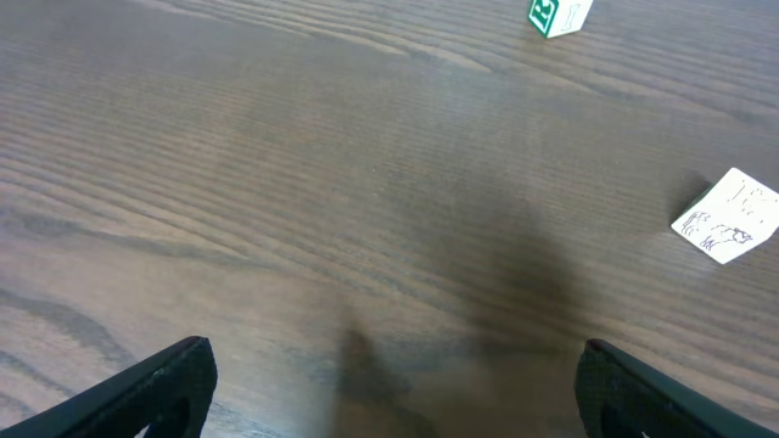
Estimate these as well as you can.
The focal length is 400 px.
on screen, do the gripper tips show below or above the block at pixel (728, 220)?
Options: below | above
below
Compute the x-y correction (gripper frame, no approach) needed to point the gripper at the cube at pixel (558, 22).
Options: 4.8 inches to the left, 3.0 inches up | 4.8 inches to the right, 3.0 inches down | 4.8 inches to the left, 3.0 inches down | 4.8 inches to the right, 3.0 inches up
4.8 inches to the right, 3.0 inches up
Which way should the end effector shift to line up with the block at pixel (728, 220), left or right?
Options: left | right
right
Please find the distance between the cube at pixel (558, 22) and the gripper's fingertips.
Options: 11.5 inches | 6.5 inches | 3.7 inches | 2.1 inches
11.5 inches
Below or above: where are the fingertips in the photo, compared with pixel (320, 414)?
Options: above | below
above
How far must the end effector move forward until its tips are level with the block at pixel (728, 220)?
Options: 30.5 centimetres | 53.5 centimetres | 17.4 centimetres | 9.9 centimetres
9.9 centimetres
